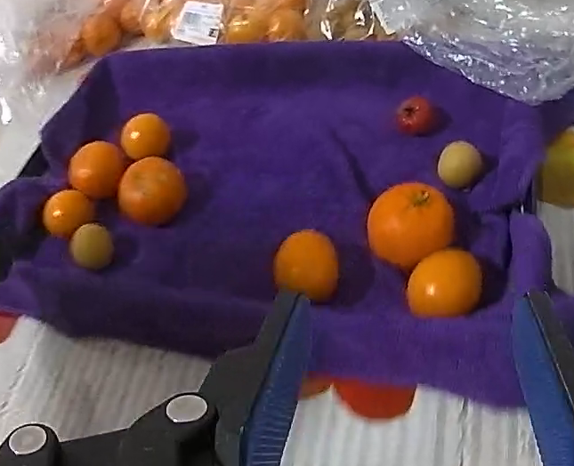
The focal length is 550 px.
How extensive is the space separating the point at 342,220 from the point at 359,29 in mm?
164

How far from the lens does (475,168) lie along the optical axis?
0.924ft

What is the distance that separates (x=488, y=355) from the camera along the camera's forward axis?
20.6 centimetres

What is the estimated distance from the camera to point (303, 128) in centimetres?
35.7

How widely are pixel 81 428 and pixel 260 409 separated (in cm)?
22.2

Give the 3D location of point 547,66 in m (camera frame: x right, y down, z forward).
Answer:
(0.149, -0.096, 0.280)

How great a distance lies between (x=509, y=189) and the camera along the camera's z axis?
0.841 feet

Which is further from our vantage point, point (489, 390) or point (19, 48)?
point (19, 48)

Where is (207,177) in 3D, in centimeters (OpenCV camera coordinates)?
(-5.1, -3.4, 34.9)

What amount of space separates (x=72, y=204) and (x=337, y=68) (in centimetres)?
19.9

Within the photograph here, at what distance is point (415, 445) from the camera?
0.220m

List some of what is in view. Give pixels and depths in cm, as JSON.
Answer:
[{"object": "purple towel", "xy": [269, 129], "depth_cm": 36.5}, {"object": "small red fruit", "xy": [416, 115], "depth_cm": 31.7}, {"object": "brown-yellow fruit", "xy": [90, 245], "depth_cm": 31.2}, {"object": "small yellow fruit", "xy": [458, 165], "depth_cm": 28.2}]

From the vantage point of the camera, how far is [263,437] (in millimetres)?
84

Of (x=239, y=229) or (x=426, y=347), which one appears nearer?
(x=426, y=347)

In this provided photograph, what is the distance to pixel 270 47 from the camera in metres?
0.375

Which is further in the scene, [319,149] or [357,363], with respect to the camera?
[319,149]

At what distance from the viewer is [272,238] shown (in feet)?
1.000

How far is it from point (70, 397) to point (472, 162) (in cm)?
25.6
